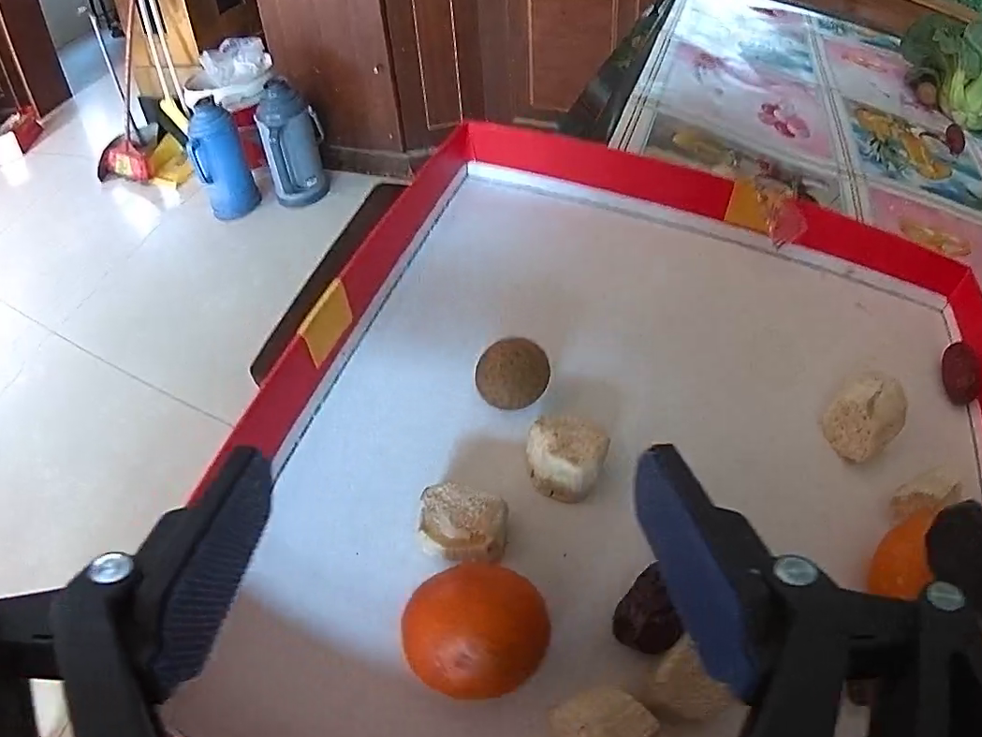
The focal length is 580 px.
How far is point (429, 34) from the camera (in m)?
1.365
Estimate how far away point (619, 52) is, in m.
0.447
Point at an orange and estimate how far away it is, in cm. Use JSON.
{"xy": [476, 629], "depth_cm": 10.6}
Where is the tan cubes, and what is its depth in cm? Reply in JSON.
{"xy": [567, 458], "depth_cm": 14.9}
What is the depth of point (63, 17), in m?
3.258
